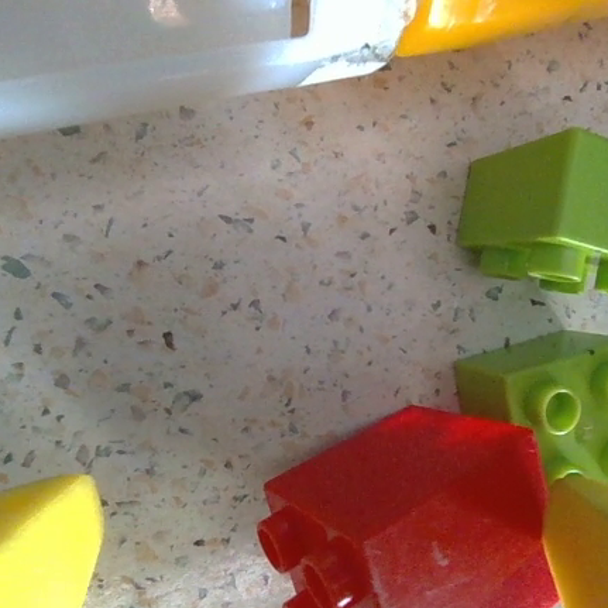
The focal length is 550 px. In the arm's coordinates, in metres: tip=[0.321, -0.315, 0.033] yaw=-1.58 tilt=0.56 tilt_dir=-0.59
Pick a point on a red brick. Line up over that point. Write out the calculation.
Red brick: at (426, 517)
Spot straight below the gripper: (320, 505)
Error right in the picture ≈ 0.013 m
Error up in the picture ≈ 0.001 m
Picture right, in the arm's axes = (cos(yaw), sin(yaw)) = (cos(-1.58), sin(-1.58)) = (-0.009, -1.000)
Picture up, in the arm's axes = (-sin(yaw), cos(yaw)) = (1.000, -0.009)
Move = error right × picture right + error up × picture up = 0.013 × (-0.009, -1.000) + 0.001 × (1.000, -0.009) = (0.001, -0.013) m
Goal = tip + move = (0.321, -0.315) + (0.001, -0.013) = (0.322, -0.328) m
Distance to move = √(0.001² + (-0.013)²) = 0.013 m
Already lined up (within 0.02 m)? 0.013 < 0.02, so yes
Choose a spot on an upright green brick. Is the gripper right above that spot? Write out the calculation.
Upright green brick: at (567, 411)
Spot straight below the gripper: (320, 505)
Error right in the picture ≈ 0.049 m
Error up in the picture ≈ 0.013 m
Picture right, in the arm's axes = (cos(yaw), sin(yaw)) = (cos(-1.58), sin(-1.58)) = (-0.009, -1.000)
Picture up, in the arm's axes = (-sin(yaw), cos(yaw)) = (1.000, -0.009)
Move = error right × picture right + error up × picture up = 0.049 × (-0.009, -1.000) + 0.013 × (1.000, -0.009) = (0.013, -0.049) m
Goal = tip + move = (0.321, -0.315) + (0.013, -0.049) = (0.334, -0.364) m
Distance to move = √(0.013² + (-0.049)²) = 0.051 m
Lined up (within 0.02 m)? 0.051 ≥ 0.02, so no
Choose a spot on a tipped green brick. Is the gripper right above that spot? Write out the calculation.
Tipped green brick: at (581, 206)
Spot straight below the gripper: (320, 505)
Error right in the picture ≈ 0.042 m
Error up in the picture ≈ 0.050 m
Picture right, in the arm's axes = (cos(yaw), sin(yaw)) = (cos(-1.58), sin(-1.58)) = (-0.009, -1.000)
Picture up, in the arm's axes = (-sin(yaw), cos(yaw)) = (1.000, -0.009)
Move = error right × picture right + error up × picture up = 0.042 × (-0.009, -1.000) + 0.050 × (1.000, -0.009) = (0.050, -0.042) m
Goal = tip + move = (0.321, -0.315) + (0.050, -0.042) = (0.371, -0.357) m
Distance to move = √(0.050² + (-0.042)²) = 0.065 m
Lined up (within 0.02 m)? 0.065 ≥ 0.02, so no
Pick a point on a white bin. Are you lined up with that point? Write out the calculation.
White bin: at (74, 51)
Spot straight below the gripper: (320, 505)
Error right in the picture ≈ -0.037 m
Error up in the picture ≈ 0.065 m
Picture right, in the arm's axes = (cos(yaw), sin(yaw)) = (cos(-1.58), sin(-1.58)) = (-0.009, -1.000)
Picture up, in the arm's axes = (-sin(yaw), cos(yaw)) = (1.000, -0.009)
Move = error right × picture right + error up × picture up = -0.037 × (-0.009, -1.000) + 0.065 × (1.000, -0.009) = (0.065, 0.036) m
Goal = tip + move = (0.321, -0.315) + (0.065, 0.036) = (0.386, -0.279) m
Distance to move = √(0.065² + 0.036²) = 0.074 m
Lined up (within 0.02 m)? 0.074 ≥ 0.02, so no
